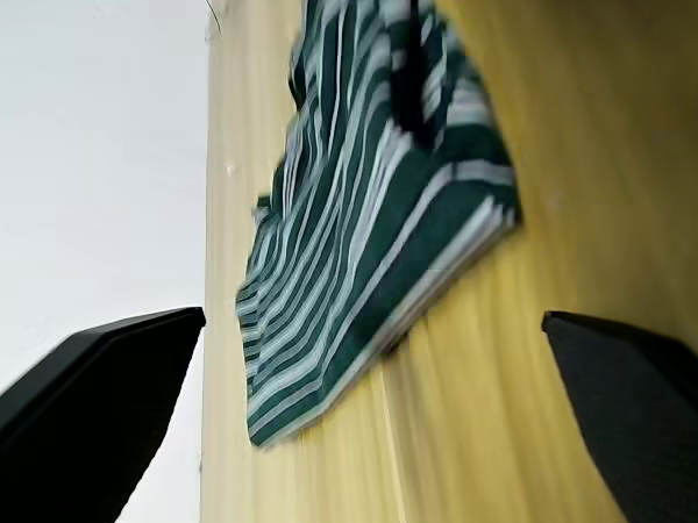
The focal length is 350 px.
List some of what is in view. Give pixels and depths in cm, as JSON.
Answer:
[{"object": "folded T-shirt", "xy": [364, 237], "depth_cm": 16.0}]

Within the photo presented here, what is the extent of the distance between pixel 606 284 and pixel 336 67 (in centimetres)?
19.1

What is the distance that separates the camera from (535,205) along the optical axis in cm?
11.1

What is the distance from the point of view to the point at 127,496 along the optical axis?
0.210ft

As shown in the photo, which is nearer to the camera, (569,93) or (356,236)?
(569,93)

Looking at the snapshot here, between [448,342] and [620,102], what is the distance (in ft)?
0.30

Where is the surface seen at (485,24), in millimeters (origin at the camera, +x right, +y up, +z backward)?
(52, 90, -139)

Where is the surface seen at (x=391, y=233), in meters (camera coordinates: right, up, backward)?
(0.018, 0.012, -0.145)

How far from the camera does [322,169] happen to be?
0.756 ft

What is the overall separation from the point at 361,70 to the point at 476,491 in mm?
189

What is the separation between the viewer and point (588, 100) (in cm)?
10.1

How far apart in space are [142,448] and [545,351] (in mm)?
105

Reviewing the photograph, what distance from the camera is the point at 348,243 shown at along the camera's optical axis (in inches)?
6.93

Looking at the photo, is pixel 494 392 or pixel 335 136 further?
pixel 335 136

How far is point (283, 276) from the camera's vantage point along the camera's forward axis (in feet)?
0.90

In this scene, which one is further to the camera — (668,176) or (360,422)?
(360,422)

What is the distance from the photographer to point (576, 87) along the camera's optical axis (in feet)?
0.34

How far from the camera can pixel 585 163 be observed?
9.9 cm
